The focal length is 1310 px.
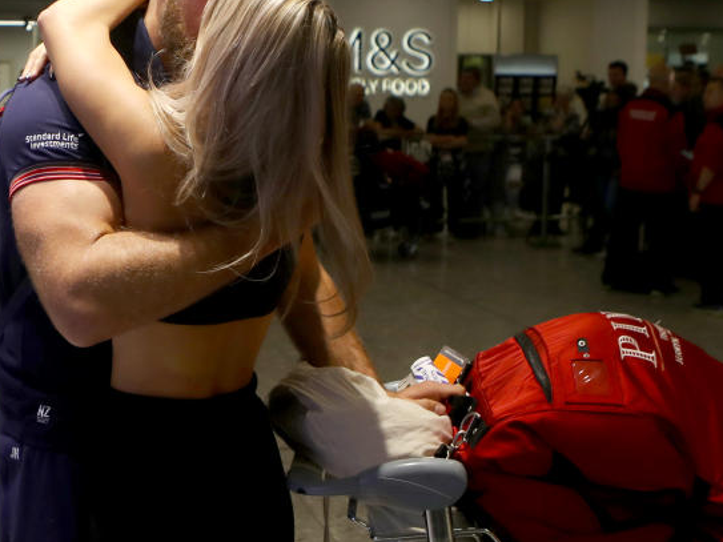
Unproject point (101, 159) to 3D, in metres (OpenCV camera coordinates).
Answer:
(-0.32, -0.14, 1.60)

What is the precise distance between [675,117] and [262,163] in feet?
29.0

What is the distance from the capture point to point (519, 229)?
15.1 m

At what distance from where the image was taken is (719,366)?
7.00 ft

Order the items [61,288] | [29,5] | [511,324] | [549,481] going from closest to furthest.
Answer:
1. [61,288]
2. [549,481]
3. [511,324]
4. [29,5]

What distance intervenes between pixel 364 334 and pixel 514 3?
64.5 feet

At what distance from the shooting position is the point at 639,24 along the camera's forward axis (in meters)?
21.9

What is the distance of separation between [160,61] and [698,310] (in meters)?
8.01

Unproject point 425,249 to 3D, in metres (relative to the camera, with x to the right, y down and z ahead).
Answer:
(0.63, -0.21, 13.20)

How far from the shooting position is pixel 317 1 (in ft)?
4.96

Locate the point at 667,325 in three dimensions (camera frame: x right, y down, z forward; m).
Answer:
(1.95, 0.35, 8.54)

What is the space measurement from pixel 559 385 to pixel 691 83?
33.5ft

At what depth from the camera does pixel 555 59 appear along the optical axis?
25.1m

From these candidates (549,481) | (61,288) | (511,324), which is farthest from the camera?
(511,324)

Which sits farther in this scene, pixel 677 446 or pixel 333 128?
pixel 677 446

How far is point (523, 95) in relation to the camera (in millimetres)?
24842

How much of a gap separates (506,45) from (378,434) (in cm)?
2562

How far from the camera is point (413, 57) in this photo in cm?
2064

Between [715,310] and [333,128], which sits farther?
[715,310]

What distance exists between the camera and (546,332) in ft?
6.88

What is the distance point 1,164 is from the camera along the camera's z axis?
163 cm

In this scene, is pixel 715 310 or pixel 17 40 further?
pixel 17 40

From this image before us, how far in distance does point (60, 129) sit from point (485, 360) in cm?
84
